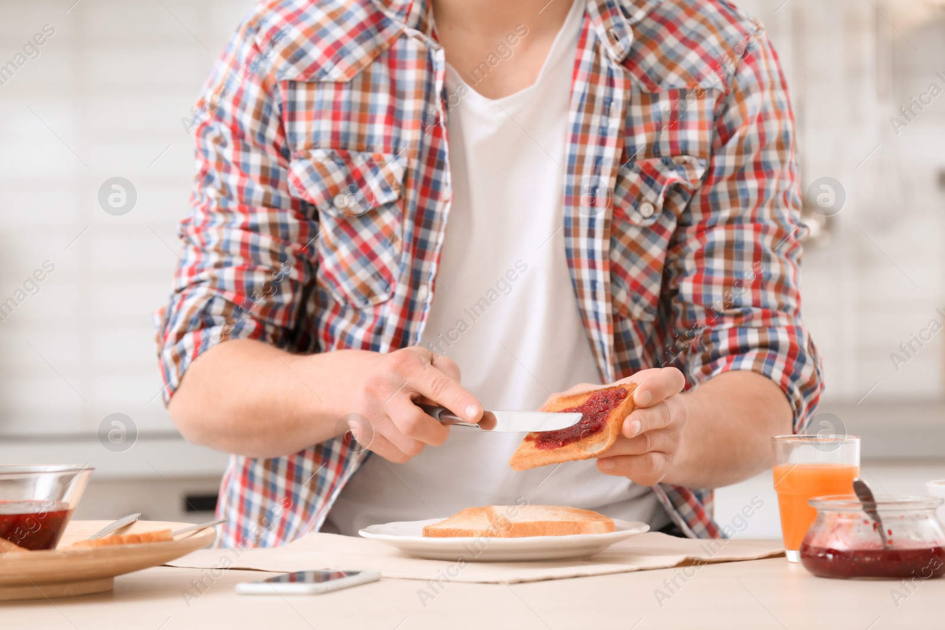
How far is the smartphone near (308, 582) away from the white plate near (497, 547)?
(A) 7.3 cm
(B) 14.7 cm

(B) 14.7 cm

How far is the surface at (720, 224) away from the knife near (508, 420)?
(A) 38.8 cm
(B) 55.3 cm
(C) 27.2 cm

(A) 38.8 cm

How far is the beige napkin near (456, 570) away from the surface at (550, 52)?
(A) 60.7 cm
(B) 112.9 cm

(A) 60.7 cm

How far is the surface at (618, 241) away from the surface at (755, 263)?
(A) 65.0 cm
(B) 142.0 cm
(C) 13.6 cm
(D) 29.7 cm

(C) 13.6 cm

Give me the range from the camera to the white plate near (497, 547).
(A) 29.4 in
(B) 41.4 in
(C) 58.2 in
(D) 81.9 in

(B) 41.4 in

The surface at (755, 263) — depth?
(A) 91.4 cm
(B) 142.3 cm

(B) 142.3 cm

